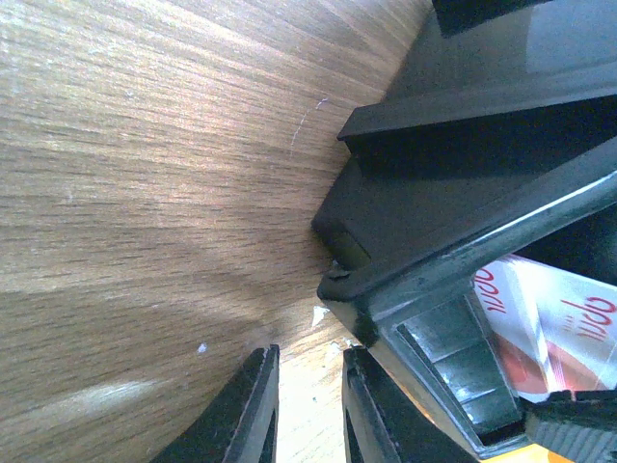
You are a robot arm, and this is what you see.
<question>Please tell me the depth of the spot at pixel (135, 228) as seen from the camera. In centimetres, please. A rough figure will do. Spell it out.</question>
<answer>Seven centimetres.</answer>
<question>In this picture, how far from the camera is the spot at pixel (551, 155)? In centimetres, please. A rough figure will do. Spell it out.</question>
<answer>Seven centimetres.</answer>
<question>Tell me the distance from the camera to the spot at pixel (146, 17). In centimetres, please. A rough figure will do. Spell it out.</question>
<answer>Seven centimetres.</answer>
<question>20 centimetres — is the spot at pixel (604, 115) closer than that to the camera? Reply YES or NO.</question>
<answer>YES.</answer>
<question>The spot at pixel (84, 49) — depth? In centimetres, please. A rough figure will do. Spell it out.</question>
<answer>Six centimetres.</answer>
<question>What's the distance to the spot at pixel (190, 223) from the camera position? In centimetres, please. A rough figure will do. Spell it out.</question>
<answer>Eight centimetres.</answer>
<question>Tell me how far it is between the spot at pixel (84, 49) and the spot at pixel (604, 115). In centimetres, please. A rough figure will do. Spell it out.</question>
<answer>Nine centimetres.</answer>
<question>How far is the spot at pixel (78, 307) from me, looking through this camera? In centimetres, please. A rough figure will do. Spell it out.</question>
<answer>Six centimetres.</answer>
